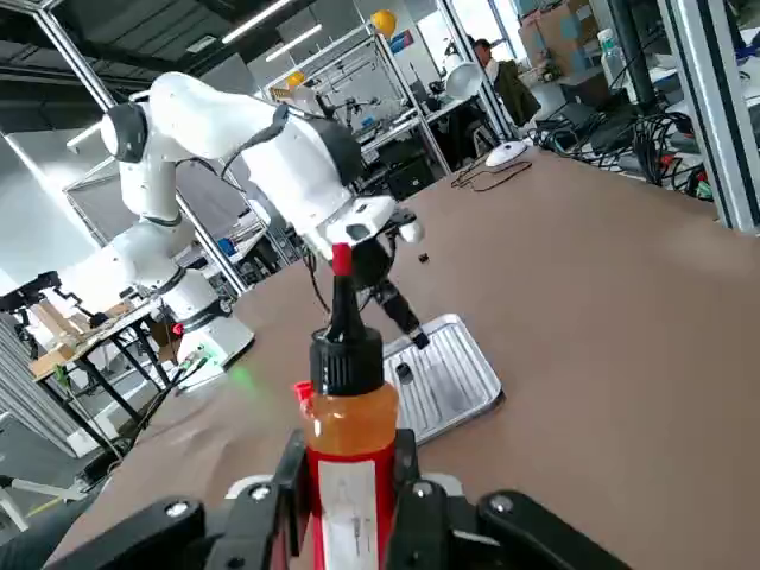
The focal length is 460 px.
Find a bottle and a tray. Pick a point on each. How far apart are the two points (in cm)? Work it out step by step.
Bottle: pixel (352, 409), depth ≈ 12.5 cm
Tray: pixel (455, 385), depth ≈ 60.4 cm
Offset across the image ≈ 14.2 cm
Depth offset = 60.4 − 12.5 = 47.9 cm
Distance = √(offset across the image² + depth offset²) = √(14.2² + 47.9²) = 50.0 cm
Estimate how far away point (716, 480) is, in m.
0.347
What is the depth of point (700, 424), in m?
0.391
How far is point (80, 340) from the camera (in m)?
3.093
